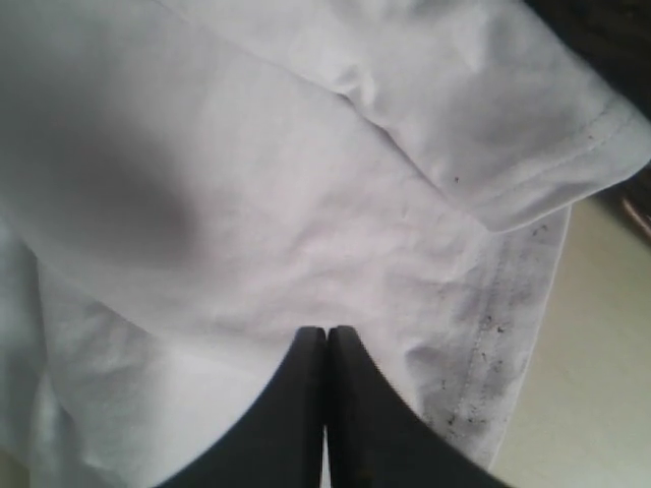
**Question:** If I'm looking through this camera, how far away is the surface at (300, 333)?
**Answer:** 4.3 in.

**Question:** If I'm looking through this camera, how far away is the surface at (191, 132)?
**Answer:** 6.5 in.

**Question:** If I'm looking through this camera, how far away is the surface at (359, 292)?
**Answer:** 7.0 in.

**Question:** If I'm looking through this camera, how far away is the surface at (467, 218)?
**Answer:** 7.1 in.

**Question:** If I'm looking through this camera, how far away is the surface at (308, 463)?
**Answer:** 2.6 in.

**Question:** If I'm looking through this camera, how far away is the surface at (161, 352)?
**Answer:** 6.5 in.

